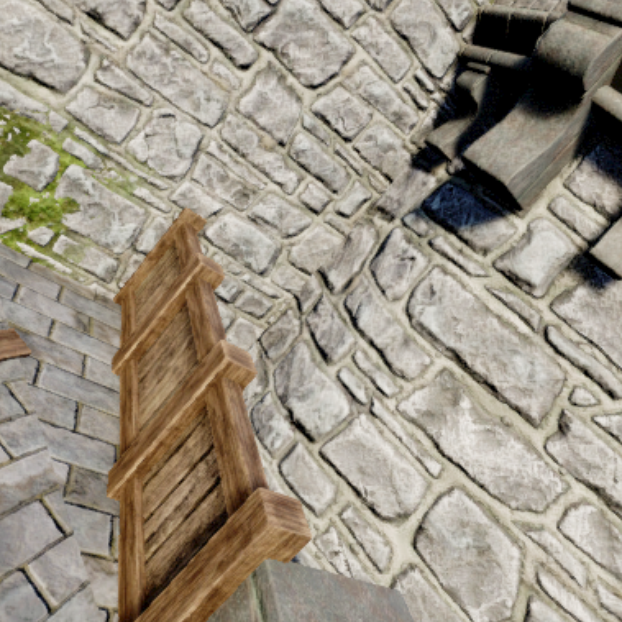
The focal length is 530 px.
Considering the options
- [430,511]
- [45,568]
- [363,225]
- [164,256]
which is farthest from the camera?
[363,225]

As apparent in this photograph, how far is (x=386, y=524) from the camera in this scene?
4896 mm

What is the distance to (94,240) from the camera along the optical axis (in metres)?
4.89

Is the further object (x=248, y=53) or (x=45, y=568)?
(x=248, y=53)

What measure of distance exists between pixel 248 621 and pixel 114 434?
1.99m

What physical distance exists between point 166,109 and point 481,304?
3204 mm

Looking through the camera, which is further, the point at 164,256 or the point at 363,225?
the point at 363,225

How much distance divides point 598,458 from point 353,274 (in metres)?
2.55

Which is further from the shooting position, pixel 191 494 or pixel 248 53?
pixel 248 53

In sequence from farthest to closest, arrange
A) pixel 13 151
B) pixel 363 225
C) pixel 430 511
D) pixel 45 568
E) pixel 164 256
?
pixel 363 225
pixel 164 256
pixel 430 511
pixel 13 151
pixel 45 568

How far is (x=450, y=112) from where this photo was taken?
528 centimetres

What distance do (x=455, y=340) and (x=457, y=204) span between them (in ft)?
3.98

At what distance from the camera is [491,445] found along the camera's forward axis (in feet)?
15.0

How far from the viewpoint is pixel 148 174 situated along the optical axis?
4.69 meters

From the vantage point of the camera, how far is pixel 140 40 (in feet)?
13.2

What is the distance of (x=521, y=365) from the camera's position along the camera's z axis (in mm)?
4439

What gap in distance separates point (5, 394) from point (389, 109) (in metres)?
4.09

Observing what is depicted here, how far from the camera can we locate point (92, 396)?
4034 mm

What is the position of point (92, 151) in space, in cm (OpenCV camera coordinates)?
(-193, -141, 443)

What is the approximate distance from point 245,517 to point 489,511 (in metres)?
2.89

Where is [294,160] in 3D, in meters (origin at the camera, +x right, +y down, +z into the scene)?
(-0.16, -1.51, 5.05)

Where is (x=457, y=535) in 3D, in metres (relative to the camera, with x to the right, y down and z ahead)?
(1.21, 1.83, 4.73)

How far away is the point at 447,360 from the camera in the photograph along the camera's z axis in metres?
4.60
